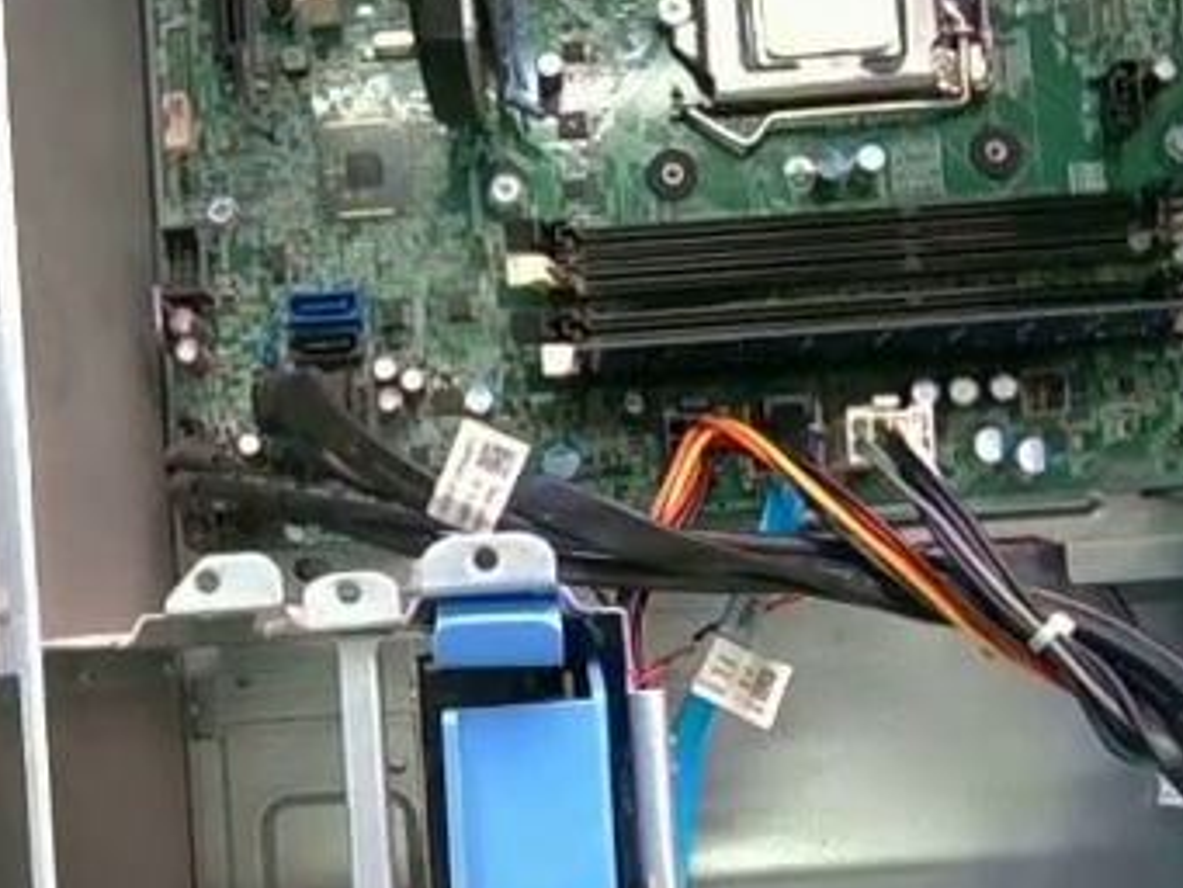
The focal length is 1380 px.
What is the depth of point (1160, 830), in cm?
32.9
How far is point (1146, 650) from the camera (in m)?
0.256
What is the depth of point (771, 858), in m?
0.331
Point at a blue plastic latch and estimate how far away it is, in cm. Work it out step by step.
Pixel: (529, 761)
Edges: (445, 800), (611, 789)
Span in the image = sqrt((611 - 445)^2 + (800 - 789)^2) = 166 px
True span: about 2.1 cm
Depth = focal length * true span / span in the image = 1380 * 2.1 / 166 = 17.5 cm
